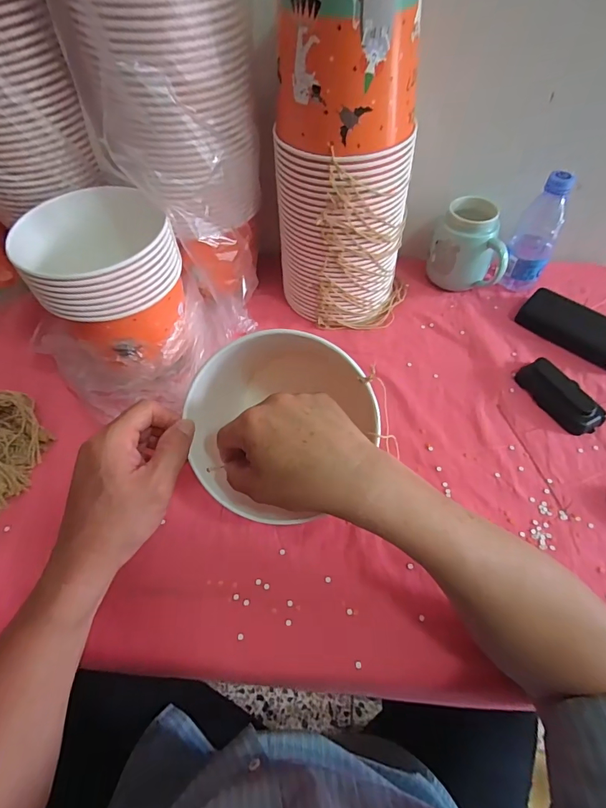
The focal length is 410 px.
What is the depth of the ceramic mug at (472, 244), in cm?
60.5
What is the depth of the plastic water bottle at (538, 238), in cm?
58.5
